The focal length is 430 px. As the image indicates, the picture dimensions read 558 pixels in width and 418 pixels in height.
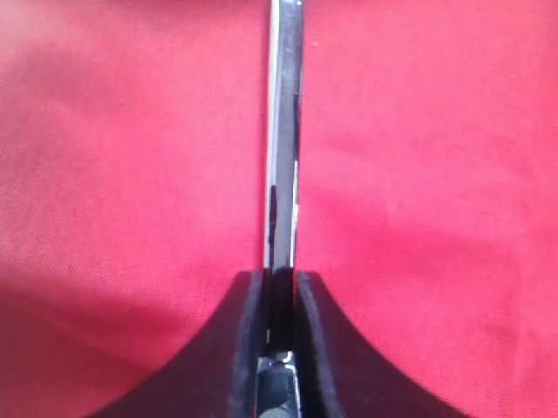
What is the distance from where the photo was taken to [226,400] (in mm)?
61

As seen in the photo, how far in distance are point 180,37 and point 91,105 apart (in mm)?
34

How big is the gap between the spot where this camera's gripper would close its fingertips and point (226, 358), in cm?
4.7

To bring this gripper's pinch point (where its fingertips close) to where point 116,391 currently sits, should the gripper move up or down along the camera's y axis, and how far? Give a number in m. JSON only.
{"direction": "down", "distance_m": 0.028}

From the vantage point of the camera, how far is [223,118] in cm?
13.3

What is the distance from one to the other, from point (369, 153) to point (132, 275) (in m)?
0.08

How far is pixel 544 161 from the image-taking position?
0.447ft

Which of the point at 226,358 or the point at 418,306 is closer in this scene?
the point at 226,358

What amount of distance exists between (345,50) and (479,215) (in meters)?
0.07

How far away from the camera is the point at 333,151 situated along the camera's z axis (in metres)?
0.13

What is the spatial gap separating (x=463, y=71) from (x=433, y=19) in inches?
0.75

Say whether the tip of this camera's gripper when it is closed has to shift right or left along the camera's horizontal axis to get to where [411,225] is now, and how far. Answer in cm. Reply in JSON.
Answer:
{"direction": "right", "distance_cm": 4.0}

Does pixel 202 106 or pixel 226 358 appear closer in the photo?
pixel 226 358

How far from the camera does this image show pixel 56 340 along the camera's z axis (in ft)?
0.42

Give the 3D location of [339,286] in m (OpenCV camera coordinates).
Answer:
(0.019, 0.030, 0.132)

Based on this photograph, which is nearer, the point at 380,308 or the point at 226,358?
the point at 226,358

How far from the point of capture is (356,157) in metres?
0.13

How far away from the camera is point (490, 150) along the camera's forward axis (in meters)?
0.14

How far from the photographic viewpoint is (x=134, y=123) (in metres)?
0.13

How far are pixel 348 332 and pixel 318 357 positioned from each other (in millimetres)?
12

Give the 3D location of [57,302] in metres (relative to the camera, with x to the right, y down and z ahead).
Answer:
(-0.065, 0.034, 0.129)

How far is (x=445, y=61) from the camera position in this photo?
137 millimetres

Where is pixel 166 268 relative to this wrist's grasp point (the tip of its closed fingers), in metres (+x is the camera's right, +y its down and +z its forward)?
(-0.036, -0.008, 0.011)

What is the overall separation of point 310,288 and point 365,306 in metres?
0.04

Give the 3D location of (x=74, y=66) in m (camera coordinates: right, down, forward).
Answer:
(-0.062, -0.038, 0.132)
